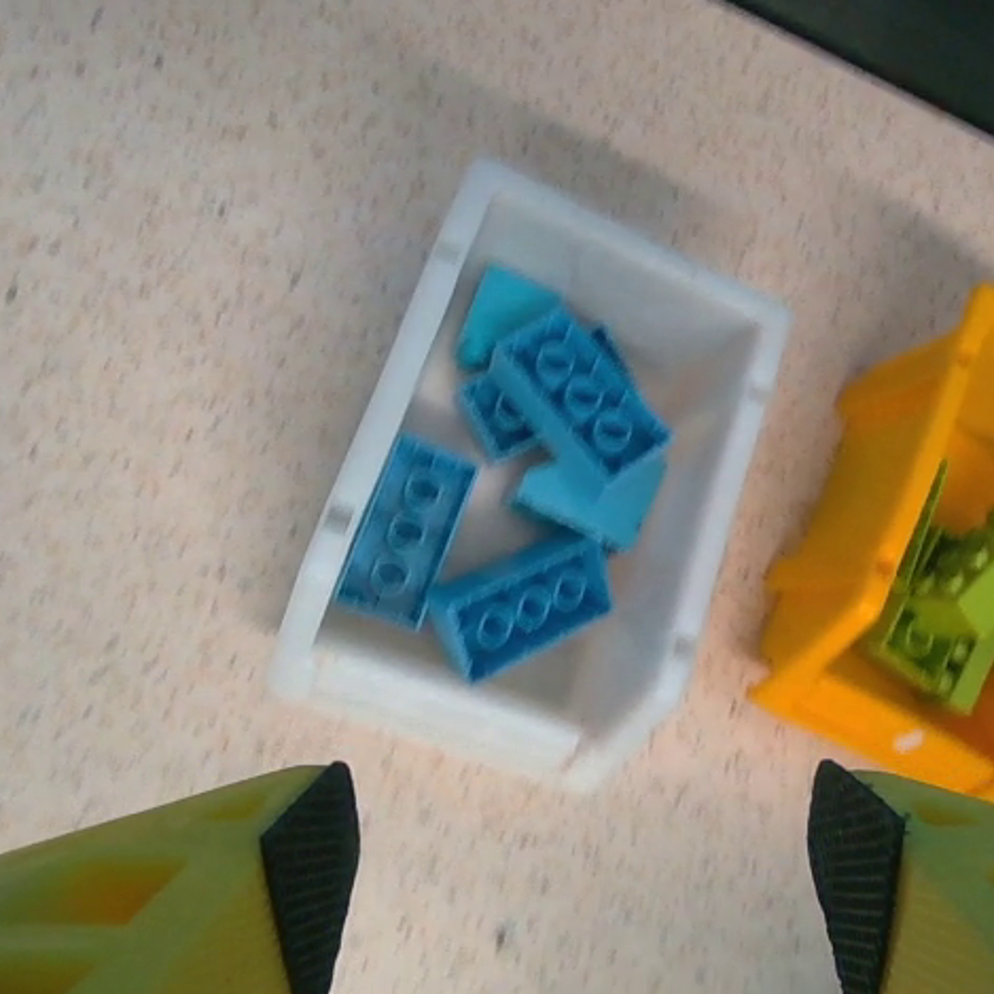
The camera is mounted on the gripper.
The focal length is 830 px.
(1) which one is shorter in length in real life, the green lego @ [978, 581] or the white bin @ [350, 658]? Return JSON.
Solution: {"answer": "green lego"}
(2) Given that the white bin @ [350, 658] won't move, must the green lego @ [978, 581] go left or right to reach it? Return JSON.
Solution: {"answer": "left"}
